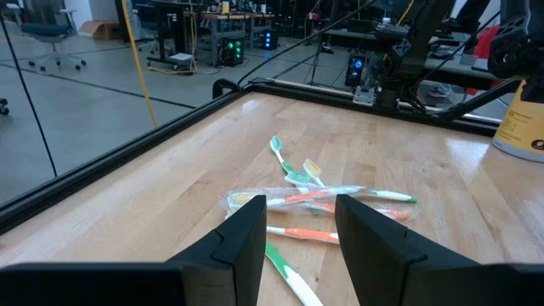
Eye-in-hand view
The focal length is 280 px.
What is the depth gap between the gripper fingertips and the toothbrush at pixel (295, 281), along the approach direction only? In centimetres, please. 9.5 centimeters.
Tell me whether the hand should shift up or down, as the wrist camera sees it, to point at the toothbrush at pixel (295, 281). Down.
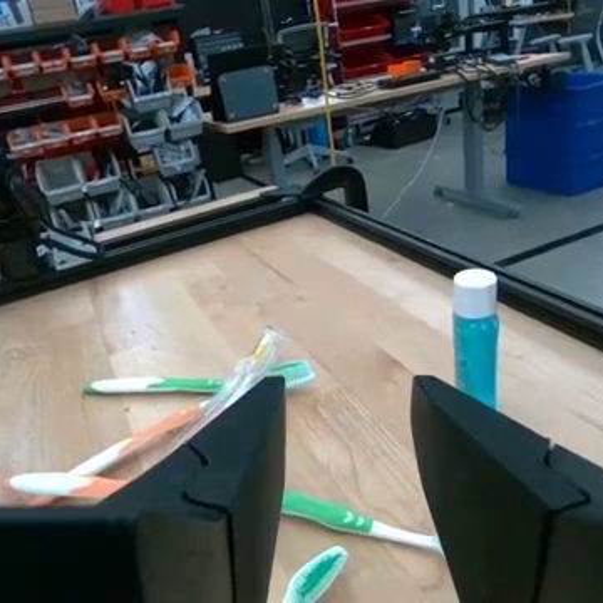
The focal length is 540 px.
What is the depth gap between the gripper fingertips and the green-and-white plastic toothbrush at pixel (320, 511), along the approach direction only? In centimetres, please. 12.5 centimeters.
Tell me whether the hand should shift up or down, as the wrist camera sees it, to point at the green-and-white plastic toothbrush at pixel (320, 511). Down.
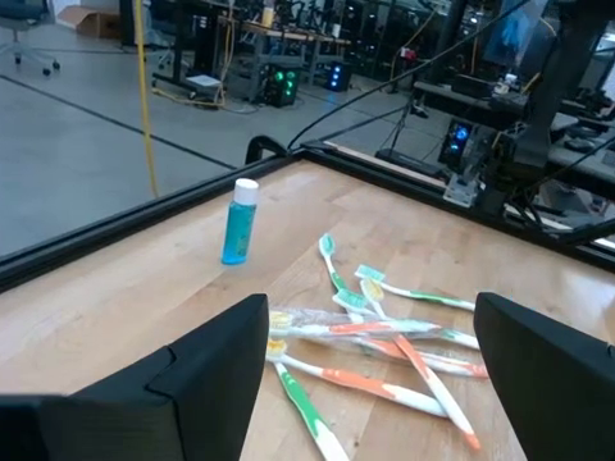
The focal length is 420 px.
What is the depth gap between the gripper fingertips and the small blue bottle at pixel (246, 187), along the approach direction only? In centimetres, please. 30.6 centimeters.
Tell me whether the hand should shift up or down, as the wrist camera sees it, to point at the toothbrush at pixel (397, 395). Down.
